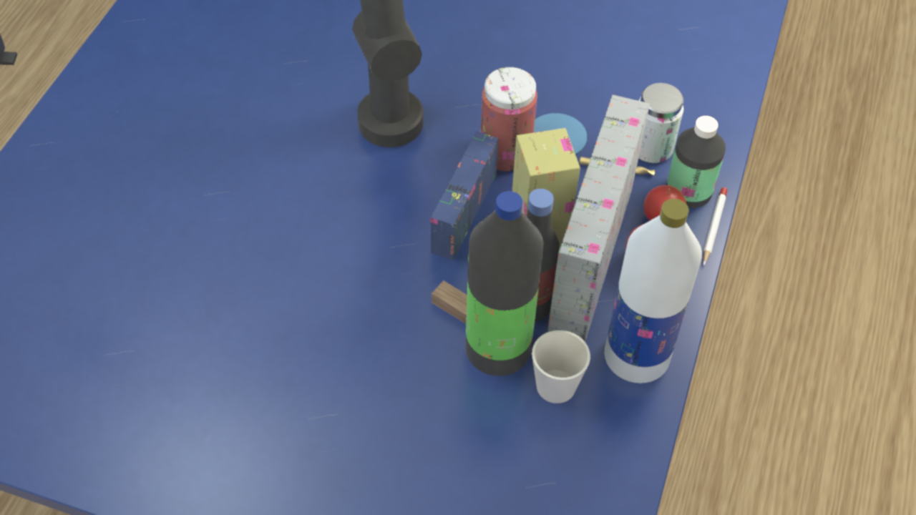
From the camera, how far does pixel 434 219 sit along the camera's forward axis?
158.7cm

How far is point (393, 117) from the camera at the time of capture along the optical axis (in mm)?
1745

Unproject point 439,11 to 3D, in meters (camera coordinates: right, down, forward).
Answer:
(-0.032, -0.415, 1.955)

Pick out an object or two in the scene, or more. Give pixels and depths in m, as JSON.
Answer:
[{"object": "block", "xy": [451, 300], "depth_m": 1.578}, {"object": "cup", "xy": [559, 363], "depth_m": 1.526}]

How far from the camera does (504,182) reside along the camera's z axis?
1734mm

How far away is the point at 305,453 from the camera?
1463 millimetres

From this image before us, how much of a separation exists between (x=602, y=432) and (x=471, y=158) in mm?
433

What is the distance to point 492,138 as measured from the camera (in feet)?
5.49

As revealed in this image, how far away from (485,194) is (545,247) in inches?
10.69

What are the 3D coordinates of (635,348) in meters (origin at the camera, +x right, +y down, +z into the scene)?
(0.225, 0.115, 1.469)

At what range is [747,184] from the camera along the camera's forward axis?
2669mm

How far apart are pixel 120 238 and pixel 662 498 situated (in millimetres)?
1134

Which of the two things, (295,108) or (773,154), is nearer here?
(295,108)

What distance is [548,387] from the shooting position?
1.47 m

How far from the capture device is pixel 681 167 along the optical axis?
1654mm

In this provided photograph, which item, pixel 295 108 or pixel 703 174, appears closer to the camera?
pixel 703 174

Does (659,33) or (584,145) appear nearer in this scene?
(584,145)

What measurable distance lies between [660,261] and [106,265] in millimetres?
786
